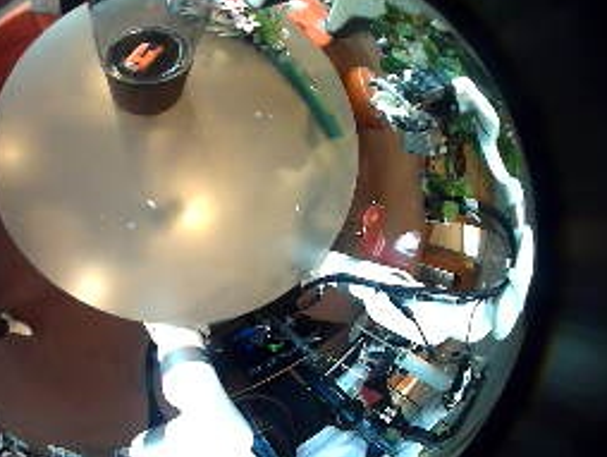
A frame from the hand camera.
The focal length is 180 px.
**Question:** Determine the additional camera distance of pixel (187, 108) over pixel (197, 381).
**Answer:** 51mm

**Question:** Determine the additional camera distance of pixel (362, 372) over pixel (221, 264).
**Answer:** 2396mm

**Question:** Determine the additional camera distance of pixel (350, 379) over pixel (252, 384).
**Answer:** 2320mm

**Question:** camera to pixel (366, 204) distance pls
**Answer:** 2394mm

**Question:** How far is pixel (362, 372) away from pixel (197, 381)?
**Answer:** 3580mm

